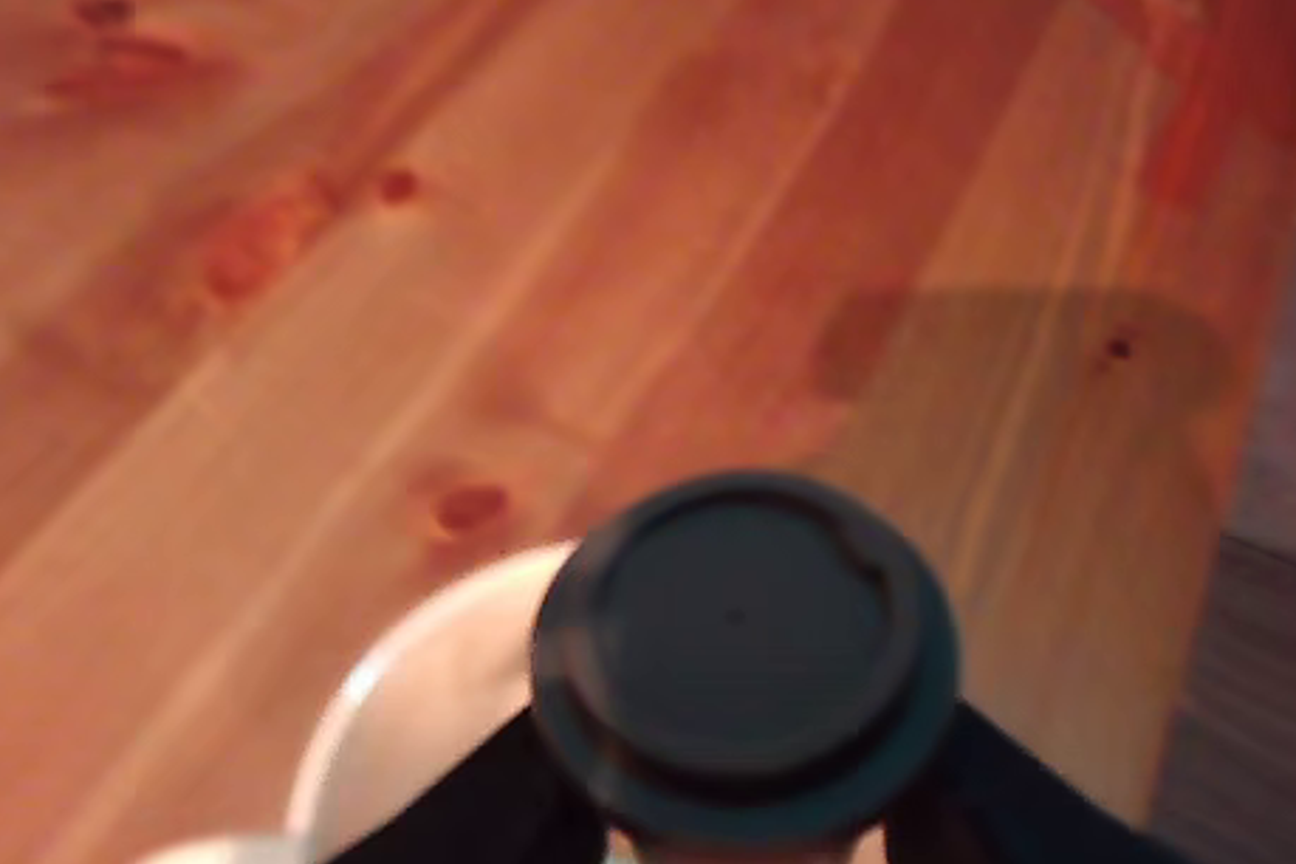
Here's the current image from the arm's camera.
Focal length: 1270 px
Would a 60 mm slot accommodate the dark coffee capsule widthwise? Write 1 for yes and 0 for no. 1
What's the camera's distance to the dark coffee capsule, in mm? 102 mm
